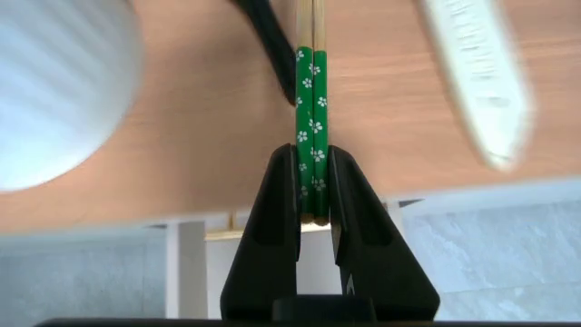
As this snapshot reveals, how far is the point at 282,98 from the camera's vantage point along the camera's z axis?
21.3 centimetres

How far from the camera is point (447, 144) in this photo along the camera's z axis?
198 mm

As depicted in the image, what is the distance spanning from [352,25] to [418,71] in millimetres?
59

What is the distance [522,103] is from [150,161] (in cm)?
25.8

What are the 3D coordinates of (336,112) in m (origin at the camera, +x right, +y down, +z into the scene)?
(0.032, -0.034, 0.201)

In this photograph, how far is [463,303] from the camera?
85.1 cm

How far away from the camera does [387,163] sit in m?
0.195

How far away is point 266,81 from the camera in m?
0.218

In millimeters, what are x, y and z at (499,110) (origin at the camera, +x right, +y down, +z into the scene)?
(144, -36, 201)

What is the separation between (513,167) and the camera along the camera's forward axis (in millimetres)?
195

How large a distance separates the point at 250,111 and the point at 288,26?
0.245 feet

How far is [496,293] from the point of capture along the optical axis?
85.0 centimetres

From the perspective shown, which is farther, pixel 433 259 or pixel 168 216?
pixel 433 259

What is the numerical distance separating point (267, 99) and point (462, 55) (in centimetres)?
14.1

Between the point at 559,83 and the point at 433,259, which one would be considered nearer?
the point at 559,83

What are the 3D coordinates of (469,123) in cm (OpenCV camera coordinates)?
(12.3, -2.7, 20.1)

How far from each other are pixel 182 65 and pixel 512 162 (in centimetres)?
24.3

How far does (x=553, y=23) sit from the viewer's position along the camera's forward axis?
0.726ft

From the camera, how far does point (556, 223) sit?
0.868 m

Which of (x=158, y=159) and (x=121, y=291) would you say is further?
(x=121, y=291)

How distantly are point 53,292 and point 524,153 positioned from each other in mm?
1192
